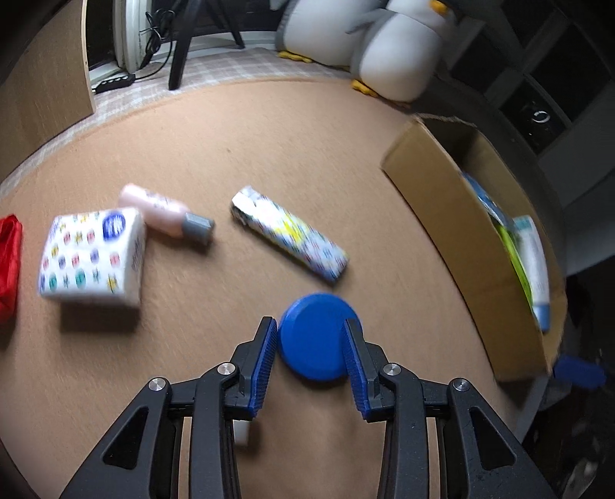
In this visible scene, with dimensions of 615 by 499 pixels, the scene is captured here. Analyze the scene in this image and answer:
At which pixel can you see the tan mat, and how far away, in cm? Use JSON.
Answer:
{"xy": [291, 146], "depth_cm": 20.3}

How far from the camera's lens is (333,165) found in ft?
0.675

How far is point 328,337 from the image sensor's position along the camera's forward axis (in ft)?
0.420

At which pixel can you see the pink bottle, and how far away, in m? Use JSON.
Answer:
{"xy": [165, 214], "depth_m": 0.130}

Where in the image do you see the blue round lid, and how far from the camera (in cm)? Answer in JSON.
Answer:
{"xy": [313, 338], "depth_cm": 12.6}

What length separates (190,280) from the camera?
137 millimetres

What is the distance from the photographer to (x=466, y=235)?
164mm

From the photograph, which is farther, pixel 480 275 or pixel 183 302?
pixel 480 275

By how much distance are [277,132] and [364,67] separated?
0.208 meters

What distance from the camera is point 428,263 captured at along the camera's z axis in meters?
0.193

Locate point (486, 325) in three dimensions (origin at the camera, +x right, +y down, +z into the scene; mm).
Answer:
(166, 59, 169)

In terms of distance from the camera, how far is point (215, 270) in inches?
5.65

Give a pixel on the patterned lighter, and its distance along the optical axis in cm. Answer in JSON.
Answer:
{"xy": [290, 235], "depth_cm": 15.4}

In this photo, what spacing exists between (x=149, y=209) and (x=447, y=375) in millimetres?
258

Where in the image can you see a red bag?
(9, 264)

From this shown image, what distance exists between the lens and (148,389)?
6.0cm

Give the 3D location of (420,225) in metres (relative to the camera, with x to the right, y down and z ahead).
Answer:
(0.108, -0.034, 0.207)

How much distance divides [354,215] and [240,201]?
0.301 feet

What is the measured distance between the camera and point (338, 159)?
211 mm

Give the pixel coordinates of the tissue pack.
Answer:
(92,258)

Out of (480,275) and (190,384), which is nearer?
(190,384)

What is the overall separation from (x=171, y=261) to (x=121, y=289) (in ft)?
0.146

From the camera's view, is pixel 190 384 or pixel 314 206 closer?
pixel 190 384
